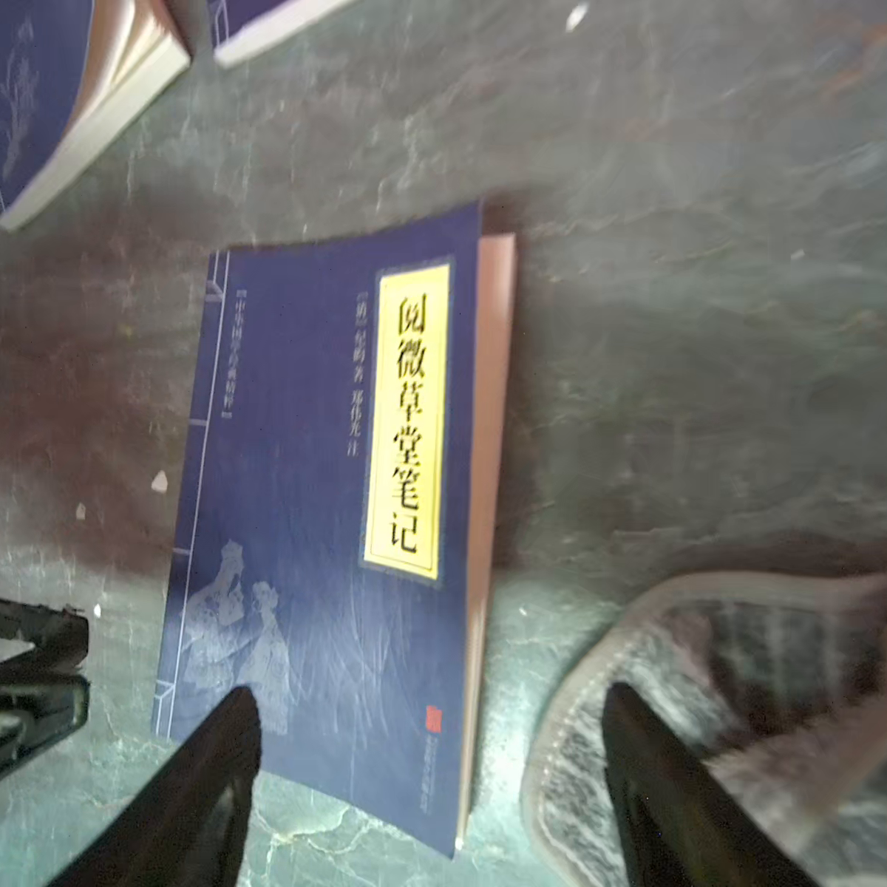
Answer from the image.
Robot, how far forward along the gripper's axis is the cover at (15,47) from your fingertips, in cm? I'd say 25.6 cm.
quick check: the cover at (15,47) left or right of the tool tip left
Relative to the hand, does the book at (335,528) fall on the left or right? Left, judging by the image.
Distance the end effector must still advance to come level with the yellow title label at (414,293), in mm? 108 mm.
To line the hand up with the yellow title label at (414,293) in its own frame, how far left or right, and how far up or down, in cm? Move the gripper 0.6 cm to the left and 5.3 cm up.
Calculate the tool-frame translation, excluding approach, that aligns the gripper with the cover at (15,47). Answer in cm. The sideways and vertical offset from the gripper's axis to the cover at (15,47) is 22.1 cm to the left and 14.3 cm up.
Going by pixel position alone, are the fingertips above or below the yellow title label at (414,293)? In the photo, the fingertips are below the yellow title label at (414,293).
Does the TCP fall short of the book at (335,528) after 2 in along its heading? yes
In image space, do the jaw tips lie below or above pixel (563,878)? The jaw tips appear above pixel (563,878) in the photo.
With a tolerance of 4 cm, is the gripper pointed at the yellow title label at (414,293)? no
